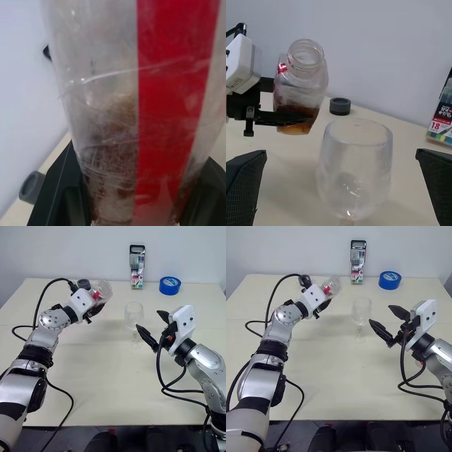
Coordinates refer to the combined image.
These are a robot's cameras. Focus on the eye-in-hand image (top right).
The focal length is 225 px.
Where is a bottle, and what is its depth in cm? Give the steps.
Position in the image: (300, 84)
Endpoints: (274, 81), (325, 93)
Size in pixels = sqrt((325 - 274)^2 + (93 - 81)^2) = 52 px
Physical size ≈ 5.8 cm
Distance = focal length * physical size / size in pixels = 225 * 5.8 / 52 = 25.1 cm
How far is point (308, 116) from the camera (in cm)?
28.3
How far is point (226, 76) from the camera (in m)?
0.21
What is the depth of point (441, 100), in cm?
53.2
